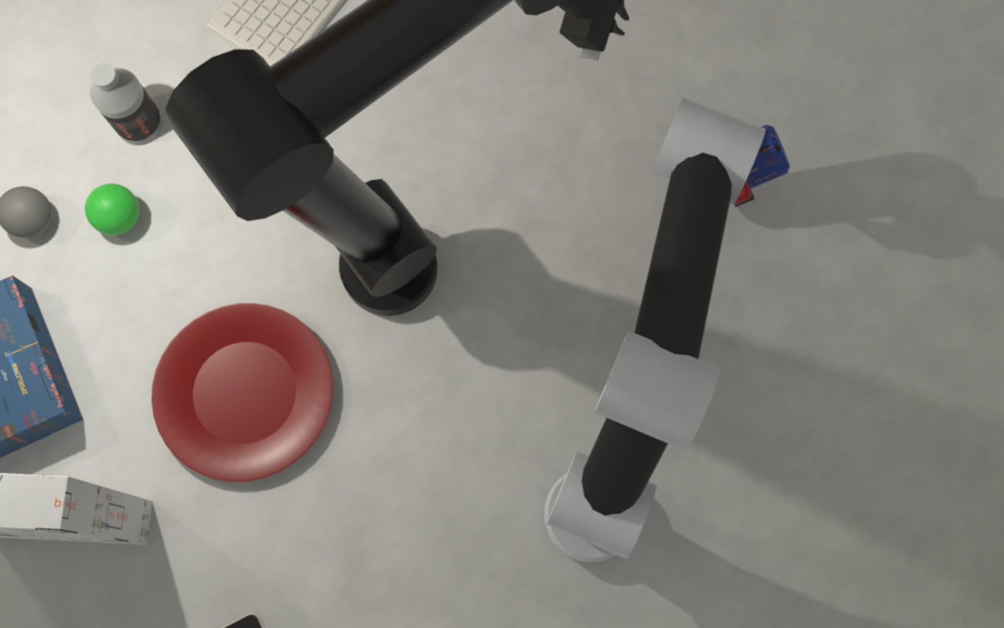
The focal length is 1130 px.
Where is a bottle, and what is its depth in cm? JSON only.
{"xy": [125, 104], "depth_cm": 141.9}
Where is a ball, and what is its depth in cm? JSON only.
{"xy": [111, 209], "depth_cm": 143.2}
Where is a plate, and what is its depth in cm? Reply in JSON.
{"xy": [241, 392], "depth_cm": 143.5}
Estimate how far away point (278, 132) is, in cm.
88.9
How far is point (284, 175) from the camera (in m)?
0.91
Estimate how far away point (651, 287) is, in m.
1.13
